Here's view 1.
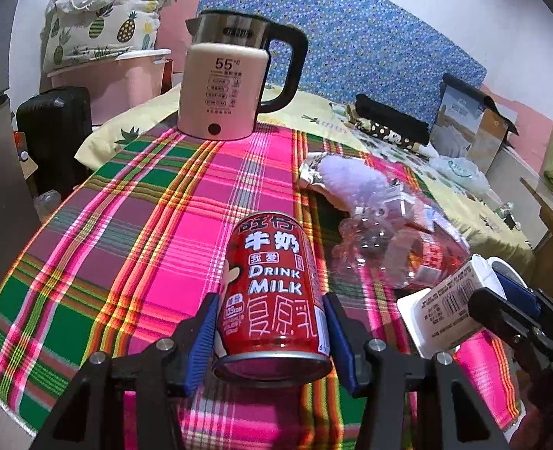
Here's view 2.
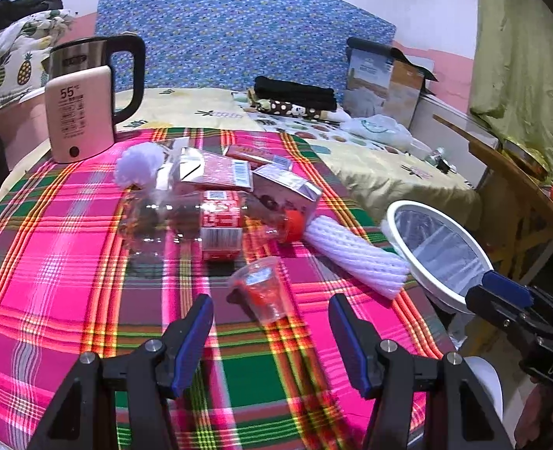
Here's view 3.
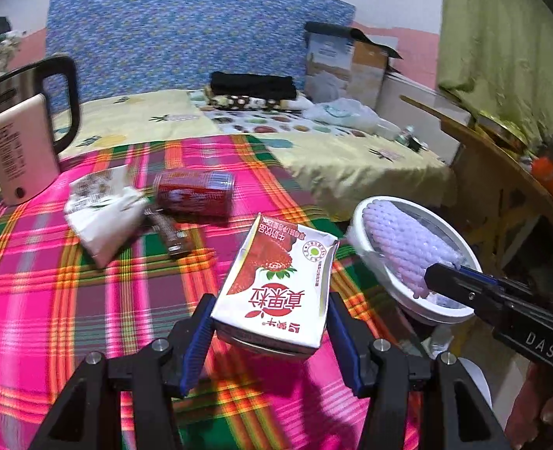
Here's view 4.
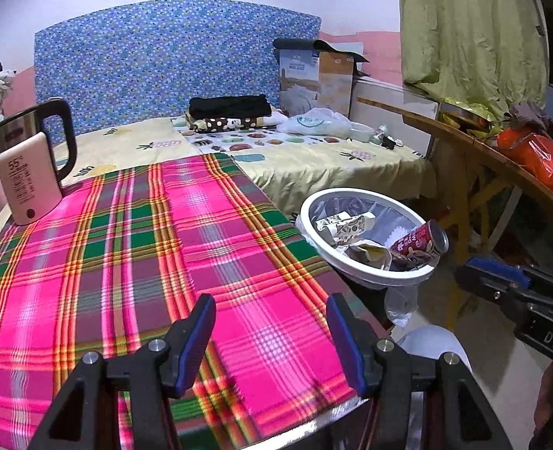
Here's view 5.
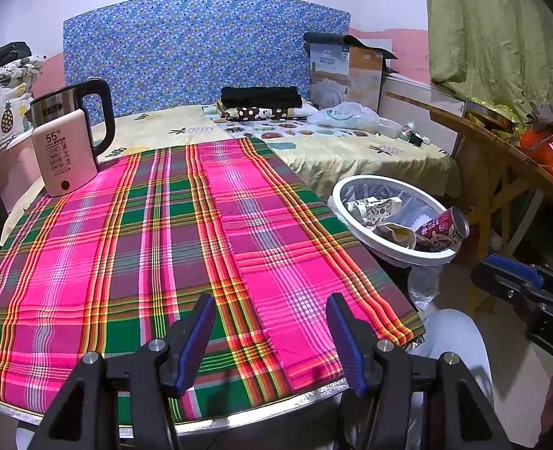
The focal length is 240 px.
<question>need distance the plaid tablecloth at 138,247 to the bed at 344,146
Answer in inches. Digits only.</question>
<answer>32.2</answer>
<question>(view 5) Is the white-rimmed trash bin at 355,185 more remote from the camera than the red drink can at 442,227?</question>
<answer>yes</answer>
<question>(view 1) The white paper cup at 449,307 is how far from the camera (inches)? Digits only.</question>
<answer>4.4</answer>
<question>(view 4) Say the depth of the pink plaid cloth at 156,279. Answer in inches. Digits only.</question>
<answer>9.3</answer>
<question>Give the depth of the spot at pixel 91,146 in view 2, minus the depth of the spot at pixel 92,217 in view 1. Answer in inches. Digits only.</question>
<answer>5.0</answer>
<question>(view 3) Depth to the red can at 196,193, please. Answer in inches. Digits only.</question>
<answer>9.3</answer>
